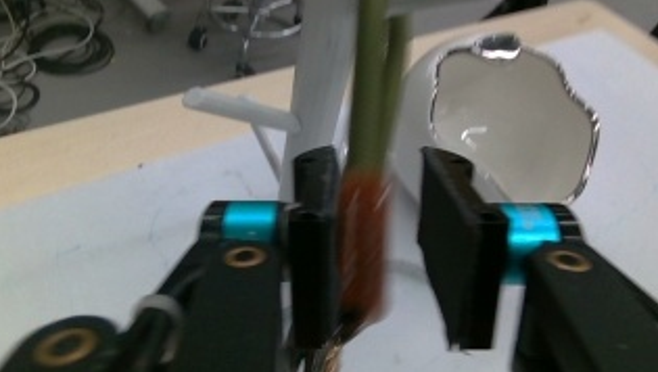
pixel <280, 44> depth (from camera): 1.502 metres
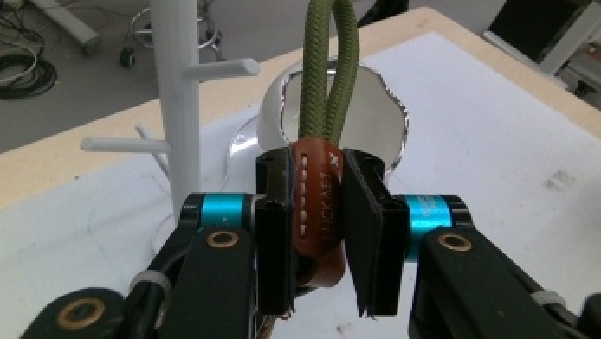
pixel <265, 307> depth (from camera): 0.080 metres
